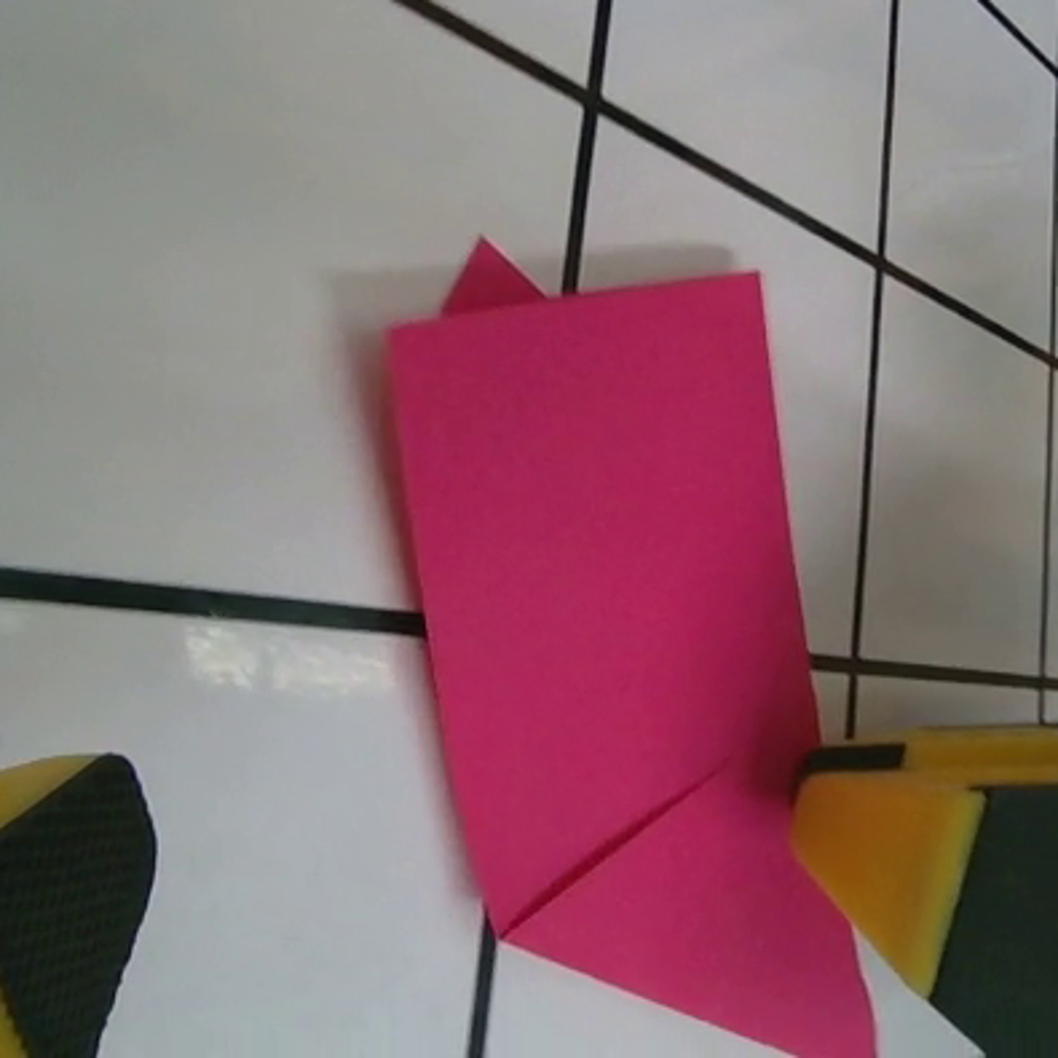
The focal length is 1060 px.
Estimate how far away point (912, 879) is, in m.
0.179
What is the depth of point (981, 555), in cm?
29.5
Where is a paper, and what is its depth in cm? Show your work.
Position in the image: (587, 435)
Edges: (567, 299), (676, 1008)
Size in the image = √((676 − 567)² + (1008 − 299)²) = 717 px
Actual size ≈ 13.5 cm
Depth = focal length × actual size ÷ size in the image = 1060 × 13.5 ÷ 717 = 20.0 cm
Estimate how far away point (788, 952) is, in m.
0.222
